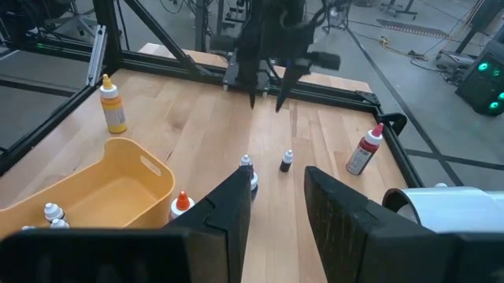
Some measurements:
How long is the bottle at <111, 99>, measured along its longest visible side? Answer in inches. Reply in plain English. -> Based on the photo, the length of the bottle at <111, 99> is estimated at 4.4 inches.
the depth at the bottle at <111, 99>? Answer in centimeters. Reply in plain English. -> The distance between the lens and the bottle at <111, 99> is 45.6 centimeters.
